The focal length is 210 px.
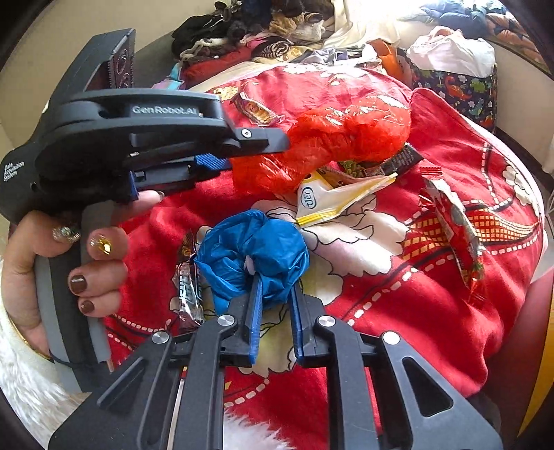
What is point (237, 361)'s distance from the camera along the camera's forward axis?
0.209 ft

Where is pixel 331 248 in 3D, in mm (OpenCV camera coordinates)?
(32, 12, 119)

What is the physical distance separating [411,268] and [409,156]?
95 mm

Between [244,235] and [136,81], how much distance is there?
219.4 centimetres

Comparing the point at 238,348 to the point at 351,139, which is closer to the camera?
the point at 238,348

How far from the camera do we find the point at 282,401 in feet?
0.29

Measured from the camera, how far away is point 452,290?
3.56 inches

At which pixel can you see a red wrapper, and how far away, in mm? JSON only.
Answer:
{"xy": [456, 228], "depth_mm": 99}

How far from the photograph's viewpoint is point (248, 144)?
11.1cm

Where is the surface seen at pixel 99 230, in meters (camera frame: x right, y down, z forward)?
(-0.090, 0.002, 0.081)

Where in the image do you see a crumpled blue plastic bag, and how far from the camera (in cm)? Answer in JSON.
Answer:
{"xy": [249, 249], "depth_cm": 12.0}

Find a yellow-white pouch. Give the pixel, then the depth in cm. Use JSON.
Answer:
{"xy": [332, 197], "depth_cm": 13.0}

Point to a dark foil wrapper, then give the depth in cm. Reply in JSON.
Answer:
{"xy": [188, 287], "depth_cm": 13.5}

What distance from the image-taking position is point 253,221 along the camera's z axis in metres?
0.13

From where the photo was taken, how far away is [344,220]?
14.5 cm

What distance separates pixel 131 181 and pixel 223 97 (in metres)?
0.47

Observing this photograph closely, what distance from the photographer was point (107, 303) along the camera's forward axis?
0.266 ft

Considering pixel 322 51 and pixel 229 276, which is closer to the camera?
pixel 229 276

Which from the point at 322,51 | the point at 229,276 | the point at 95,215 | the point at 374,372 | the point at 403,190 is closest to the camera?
the point at 374,372

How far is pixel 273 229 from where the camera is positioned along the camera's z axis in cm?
11.9

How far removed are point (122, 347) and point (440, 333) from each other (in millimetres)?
245
